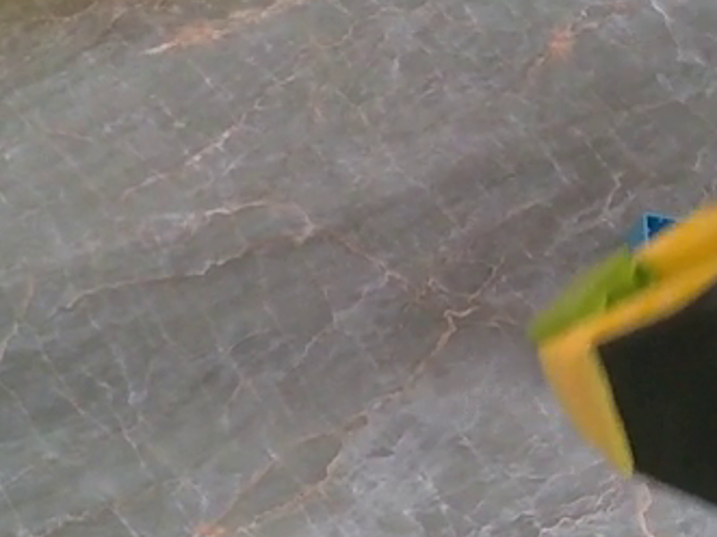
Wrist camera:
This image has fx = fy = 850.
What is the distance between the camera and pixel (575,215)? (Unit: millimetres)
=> 368 millimetres.
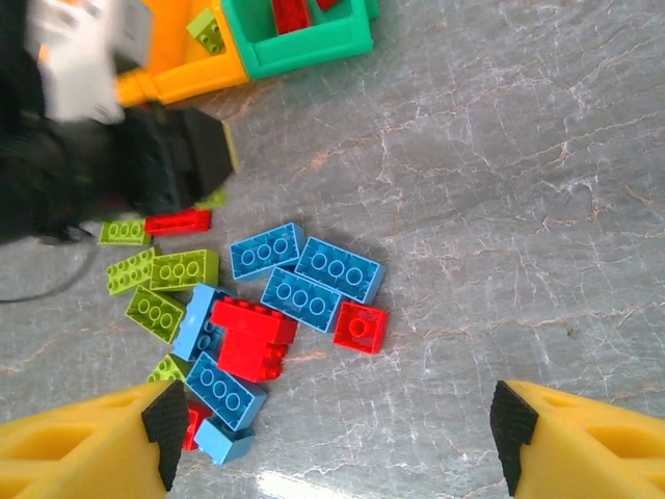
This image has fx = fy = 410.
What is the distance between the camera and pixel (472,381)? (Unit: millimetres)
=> 279 millimetres.
